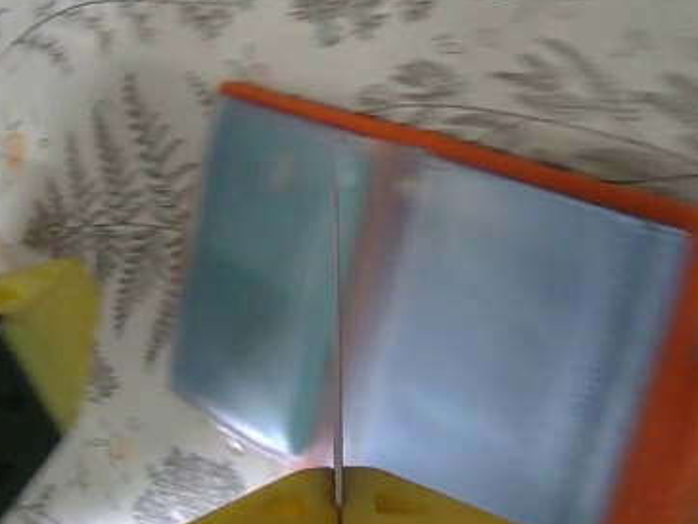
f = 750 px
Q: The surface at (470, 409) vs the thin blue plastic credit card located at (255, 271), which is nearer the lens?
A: surface at (470, 409)
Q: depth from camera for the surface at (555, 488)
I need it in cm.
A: 16.9
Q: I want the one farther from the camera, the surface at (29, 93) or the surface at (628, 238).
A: surface at (29, 93)
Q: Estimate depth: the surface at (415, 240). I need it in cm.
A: 18.1
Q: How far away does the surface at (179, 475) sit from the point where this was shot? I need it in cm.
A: 25.6
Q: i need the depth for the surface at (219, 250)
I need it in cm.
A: 21.9
